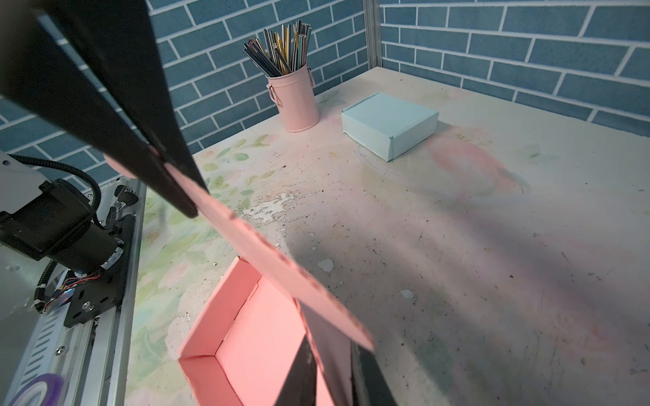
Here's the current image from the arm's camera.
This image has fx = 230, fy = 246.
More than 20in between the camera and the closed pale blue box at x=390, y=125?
No
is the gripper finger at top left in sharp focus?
No, it's dark and blurry because it's so close to the camera.
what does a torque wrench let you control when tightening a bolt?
The torque applied to it
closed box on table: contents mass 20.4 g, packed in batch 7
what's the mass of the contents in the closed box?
The contents have a mass of 20.4 g.
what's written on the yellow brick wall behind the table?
The bricks are blue, with no writing visible.
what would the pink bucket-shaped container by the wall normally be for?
It's for holding things upright, like the bundle of thin sticks or pencils in it now.
